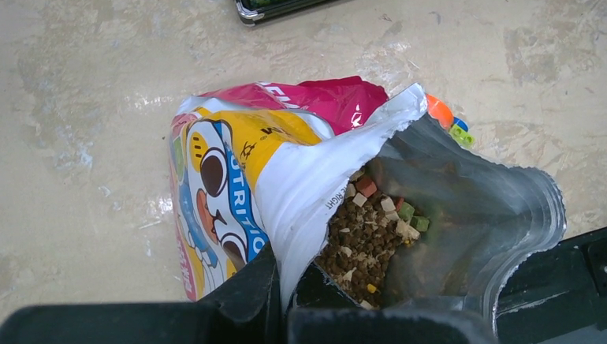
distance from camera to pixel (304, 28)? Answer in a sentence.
The camera is 437 millimeters from pixel (304, 28).
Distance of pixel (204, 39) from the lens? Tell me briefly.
Estimated at 423 millimeters.
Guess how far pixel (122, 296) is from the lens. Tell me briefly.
Estimated at 386 millimeters.
